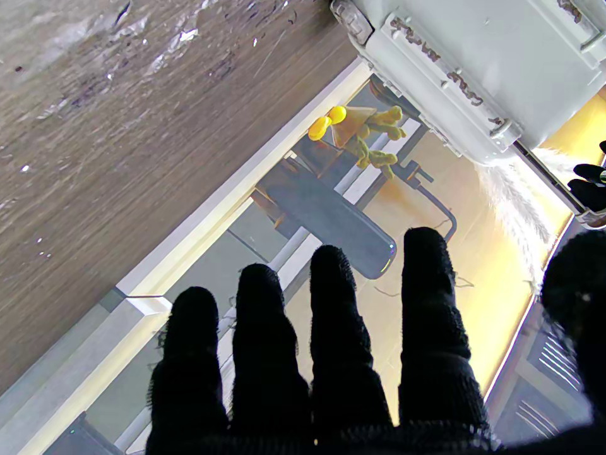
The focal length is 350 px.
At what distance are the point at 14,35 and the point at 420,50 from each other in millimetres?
304

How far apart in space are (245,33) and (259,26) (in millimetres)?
19

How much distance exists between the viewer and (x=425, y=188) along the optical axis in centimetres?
60.6

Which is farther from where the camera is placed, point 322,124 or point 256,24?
point 322,124

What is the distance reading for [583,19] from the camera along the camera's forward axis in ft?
0.870

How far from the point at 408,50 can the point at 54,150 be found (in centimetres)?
30.7

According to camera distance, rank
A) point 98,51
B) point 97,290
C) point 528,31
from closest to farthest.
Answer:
1. point 98,51
2. point 528,31
3. point 97,290

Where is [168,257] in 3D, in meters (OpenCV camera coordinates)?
(-0.211, 0.048, 0.553)

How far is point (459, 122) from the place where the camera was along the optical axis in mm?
343

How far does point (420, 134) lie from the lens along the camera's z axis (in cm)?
62.7

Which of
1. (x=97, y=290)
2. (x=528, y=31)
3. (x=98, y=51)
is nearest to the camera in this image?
(x=98, y=51)

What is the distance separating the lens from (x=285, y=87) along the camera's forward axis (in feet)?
1.604

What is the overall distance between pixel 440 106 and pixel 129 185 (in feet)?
1.065

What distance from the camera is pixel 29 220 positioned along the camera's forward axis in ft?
0.867

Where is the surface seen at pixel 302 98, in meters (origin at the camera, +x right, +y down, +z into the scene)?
(0.000, -0.212, 0.574)

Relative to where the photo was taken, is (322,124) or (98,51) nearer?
(98,51)

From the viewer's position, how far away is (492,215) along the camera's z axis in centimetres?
60.7

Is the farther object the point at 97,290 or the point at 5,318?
the point at 97,290

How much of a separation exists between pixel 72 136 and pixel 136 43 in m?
0.075

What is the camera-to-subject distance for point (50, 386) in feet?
1.618

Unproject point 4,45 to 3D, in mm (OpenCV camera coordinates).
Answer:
(-133, -81, 159)

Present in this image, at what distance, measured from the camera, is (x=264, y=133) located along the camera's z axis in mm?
569

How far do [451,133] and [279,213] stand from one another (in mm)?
304
